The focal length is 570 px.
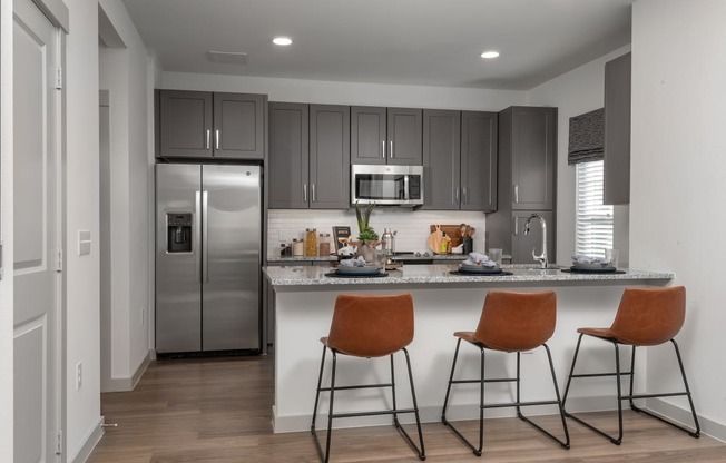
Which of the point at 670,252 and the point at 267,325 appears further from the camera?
the point at 267,325

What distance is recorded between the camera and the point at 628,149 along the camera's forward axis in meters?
4.03

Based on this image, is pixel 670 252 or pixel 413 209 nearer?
pixel 670 252

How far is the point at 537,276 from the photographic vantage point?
11.2 feet

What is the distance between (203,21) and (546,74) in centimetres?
332

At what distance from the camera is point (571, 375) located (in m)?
3.58

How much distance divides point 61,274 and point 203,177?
8.84 ft

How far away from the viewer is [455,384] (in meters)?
3.62

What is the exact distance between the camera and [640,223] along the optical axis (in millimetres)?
3848

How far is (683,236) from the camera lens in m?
3.51

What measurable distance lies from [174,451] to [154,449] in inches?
4.8

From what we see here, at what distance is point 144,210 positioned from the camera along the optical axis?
485 centimetres

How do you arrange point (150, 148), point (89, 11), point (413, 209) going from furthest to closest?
point (413, 209) → point (150, 148) → point (89, 11)

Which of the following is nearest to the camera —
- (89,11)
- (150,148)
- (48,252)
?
(48,252)

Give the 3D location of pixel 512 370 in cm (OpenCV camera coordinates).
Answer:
(96, 89, 368)

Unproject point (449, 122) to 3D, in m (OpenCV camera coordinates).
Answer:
(0.90, -1.13, 5.96)

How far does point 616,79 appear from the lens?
4.19 metres

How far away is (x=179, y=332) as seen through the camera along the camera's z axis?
5.22 meters

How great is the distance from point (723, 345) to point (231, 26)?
3.92 m

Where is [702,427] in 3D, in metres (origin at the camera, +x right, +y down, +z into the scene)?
(2.01, 1.16, 3.39)

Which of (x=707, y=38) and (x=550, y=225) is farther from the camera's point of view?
(x=550, y=225)

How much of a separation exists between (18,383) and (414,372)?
214cm

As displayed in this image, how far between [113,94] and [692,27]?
3.82m
